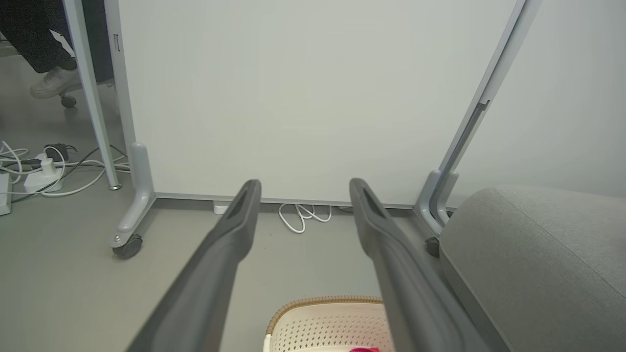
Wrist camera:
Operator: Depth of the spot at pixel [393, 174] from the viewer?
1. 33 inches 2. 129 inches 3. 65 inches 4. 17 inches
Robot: 1
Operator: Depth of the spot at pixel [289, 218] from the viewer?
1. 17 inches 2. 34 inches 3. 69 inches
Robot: 2
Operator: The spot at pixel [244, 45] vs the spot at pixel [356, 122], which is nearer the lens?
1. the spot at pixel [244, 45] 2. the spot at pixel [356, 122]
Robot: 1
